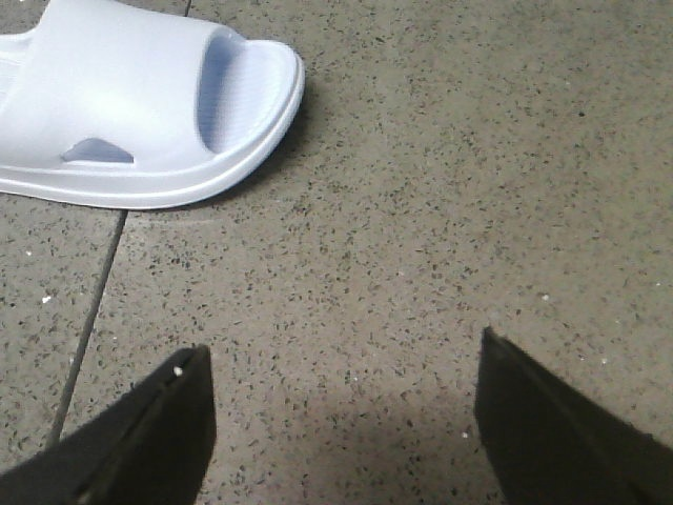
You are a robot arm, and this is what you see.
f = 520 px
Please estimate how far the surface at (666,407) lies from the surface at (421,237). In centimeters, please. about 12.0 centimeters
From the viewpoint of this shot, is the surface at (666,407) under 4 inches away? no
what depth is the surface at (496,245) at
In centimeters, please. about 24.6 centimeters
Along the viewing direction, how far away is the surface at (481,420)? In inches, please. about 4.5 inches
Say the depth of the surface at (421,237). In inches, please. about 9.8 inches
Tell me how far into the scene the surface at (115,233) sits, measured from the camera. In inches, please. about 9.8 inches
